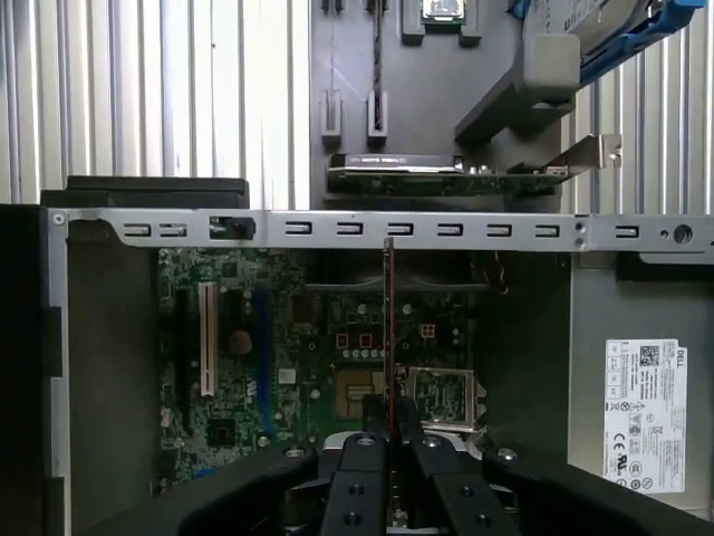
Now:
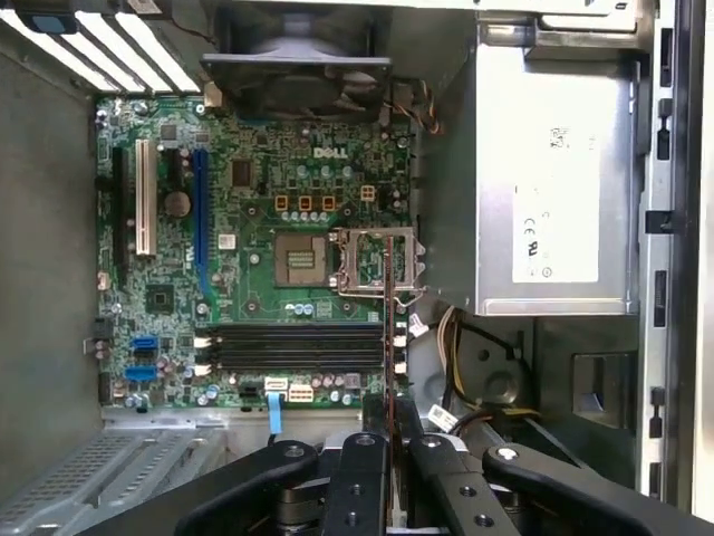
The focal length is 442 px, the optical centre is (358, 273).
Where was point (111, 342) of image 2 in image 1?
[173, 475]
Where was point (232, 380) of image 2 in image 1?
hidden
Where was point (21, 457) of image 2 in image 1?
out of view
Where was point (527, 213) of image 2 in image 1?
[616, 428]
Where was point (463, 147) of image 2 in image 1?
[548, 348]
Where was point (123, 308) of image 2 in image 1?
[185, 442]
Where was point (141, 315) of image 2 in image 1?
[203, 449]
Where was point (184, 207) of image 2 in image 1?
[246, 346]
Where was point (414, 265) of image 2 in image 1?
[475, 406]
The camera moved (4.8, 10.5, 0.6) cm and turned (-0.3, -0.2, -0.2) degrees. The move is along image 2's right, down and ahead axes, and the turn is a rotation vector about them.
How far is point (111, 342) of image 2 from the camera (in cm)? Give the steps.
Match in image 1: (173, 475)
Lens distortion: small
Corrected for the turn = (173, 475) rotated by (0.3, 0.2, 0.2) degrees = (175, 471)
Disparity in y = 471 − 342 = 129 px
Pixels from centre = 471 − 273 = 198 px
Depth = (focal length × move down − pixels from centre × move ahead) ÷ disparity = (442 × 10.5 − 198 × 0.6) ÷ 129 = (4641 − 118.8) ÷ 129 = 4522.2 ÷ 129 = 35.1 cm
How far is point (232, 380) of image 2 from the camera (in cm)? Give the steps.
Match in image 1: hidden, so can't triangulate
Depth by eye ≈ 34.1 cm
